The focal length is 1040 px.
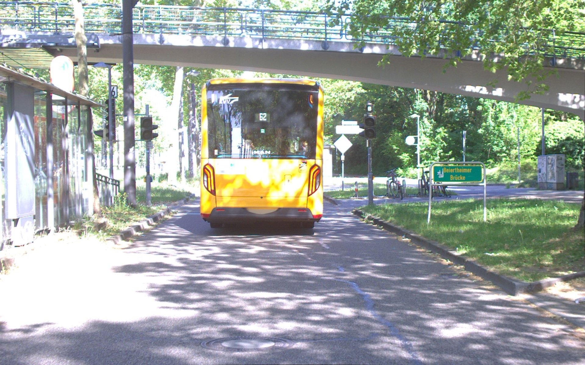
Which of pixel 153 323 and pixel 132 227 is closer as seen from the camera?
pixel 153 323

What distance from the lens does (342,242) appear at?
19.3 meters

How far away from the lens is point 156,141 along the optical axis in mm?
34126

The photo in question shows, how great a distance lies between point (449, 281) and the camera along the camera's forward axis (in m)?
13.3

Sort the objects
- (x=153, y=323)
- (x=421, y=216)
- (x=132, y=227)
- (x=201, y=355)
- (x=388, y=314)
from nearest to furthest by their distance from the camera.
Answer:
(x=201, y=355) → (x=153, y=323) → (x=388, y=314) → (x=132, y=227) → (x=421, y=216)

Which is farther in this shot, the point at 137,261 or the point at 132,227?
the point at 132,227

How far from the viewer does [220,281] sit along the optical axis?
13.2 m

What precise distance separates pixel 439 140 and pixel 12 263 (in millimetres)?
64128

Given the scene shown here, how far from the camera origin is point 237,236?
20803 mm

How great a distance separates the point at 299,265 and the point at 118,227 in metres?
6.23

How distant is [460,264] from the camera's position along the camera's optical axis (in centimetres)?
1542

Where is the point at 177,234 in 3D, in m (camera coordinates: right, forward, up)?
(-2.32, 21.47, -1.14)

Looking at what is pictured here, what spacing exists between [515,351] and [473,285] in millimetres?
4478

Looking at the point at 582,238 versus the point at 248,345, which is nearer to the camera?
the point at 248,345

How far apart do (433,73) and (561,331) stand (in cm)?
2771

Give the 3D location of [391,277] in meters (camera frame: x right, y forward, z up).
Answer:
(1.33, 13.71, -1.30)

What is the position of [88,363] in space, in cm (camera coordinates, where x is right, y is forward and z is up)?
(-153, 790, -139)

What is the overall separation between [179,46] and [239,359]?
28.2m

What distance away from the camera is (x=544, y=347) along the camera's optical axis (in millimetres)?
8627

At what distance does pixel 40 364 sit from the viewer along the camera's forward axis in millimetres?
7765

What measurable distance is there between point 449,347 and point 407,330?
1.00 meters

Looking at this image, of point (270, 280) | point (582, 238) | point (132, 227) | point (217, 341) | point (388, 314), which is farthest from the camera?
point (132, 227)

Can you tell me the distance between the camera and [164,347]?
27.9 ft
